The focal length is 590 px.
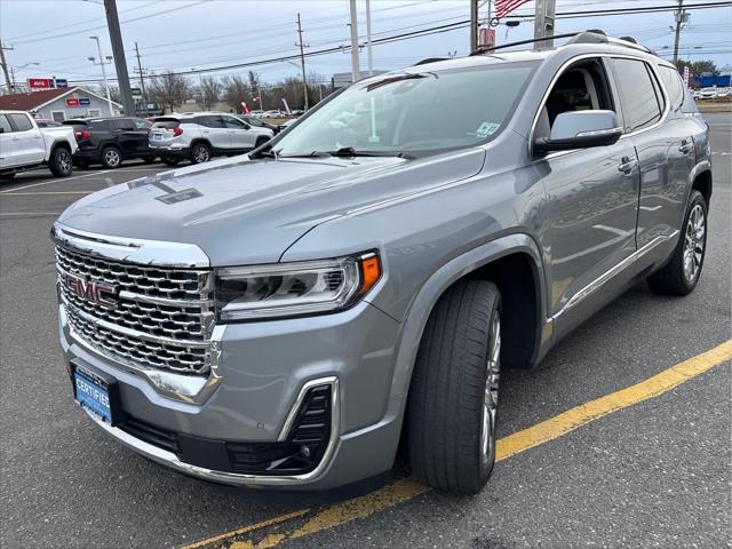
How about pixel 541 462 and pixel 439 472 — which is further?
pixel 541 462

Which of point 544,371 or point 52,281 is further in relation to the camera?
point 52,281

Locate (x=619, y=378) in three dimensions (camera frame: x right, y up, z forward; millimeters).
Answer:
(1449, -592, 3383)

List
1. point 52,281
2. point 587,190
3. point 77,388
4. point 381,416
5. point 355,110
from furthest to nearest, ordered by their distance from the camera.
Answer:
1. point 52,281
2. point 355,110
3. point 587,190
4. point 77,388
5. point 381,416

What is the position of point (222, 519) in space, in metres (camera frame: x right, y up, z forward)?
(-0.57, -0.97, 2.34)

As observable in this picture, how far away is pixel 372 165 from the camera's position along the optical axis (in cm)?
251

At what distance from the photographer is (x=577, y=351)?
3.74 meters

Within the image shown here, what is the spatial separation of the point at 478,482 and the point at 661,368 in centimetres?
179

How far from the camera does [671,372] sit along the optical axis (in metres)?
3.42

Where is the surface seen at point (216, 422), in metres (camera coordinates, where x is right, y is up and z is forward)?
(-0.47, -0.46, 1.85)

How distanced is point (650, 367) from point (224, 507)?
253 centimetres

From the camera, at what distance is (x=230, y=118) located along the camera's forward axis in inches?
776

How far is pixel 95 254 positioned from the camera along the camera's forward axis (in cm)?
203

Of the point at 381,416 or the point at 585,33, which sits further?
the point at 585,33

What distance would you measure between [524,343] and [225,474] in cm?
148

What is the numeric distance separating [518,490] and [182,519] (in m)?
1.37

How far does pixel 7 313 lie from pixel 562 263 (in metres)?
4.55

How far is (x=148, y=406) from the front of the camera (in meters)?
1.99

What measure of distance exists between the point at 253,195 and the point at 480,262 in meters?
0.89

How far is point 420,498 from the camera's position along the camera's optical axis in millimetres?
2412

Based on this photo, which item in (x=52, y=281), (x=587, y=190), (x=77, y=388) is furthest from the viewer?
(x=52, y=281)

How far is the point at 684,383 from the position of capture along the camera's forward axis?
328 cm

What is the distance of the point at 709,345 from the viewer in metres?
3.76
